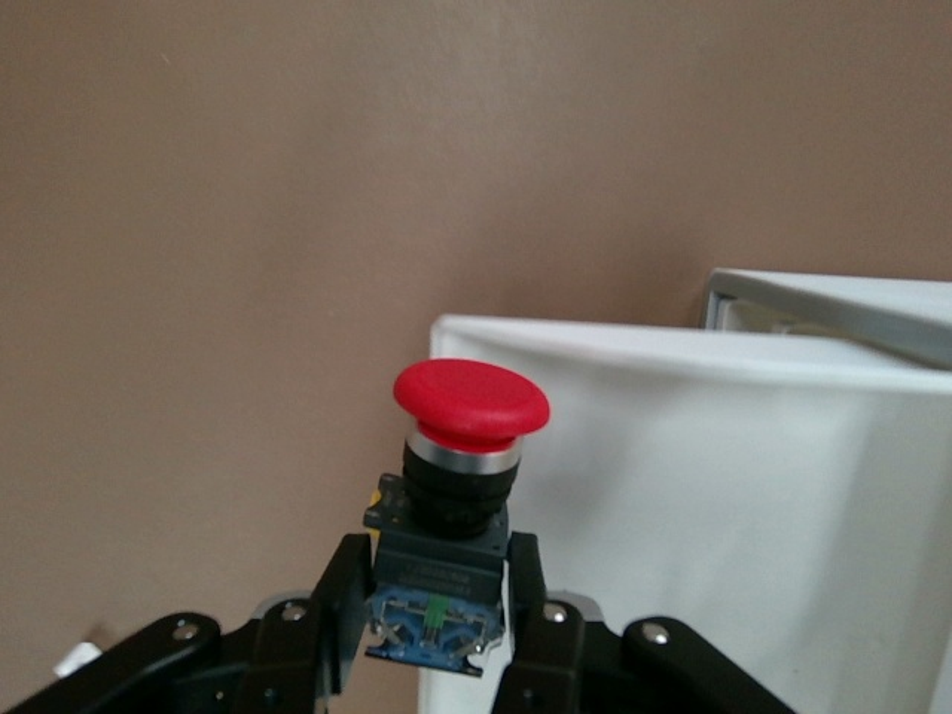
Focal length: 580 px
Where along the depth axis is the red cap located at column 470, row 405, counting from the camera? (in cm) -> 13.7 centimeters.
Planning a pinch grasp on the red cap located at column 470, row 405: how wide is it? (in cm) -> 3.8 centimeters wide.
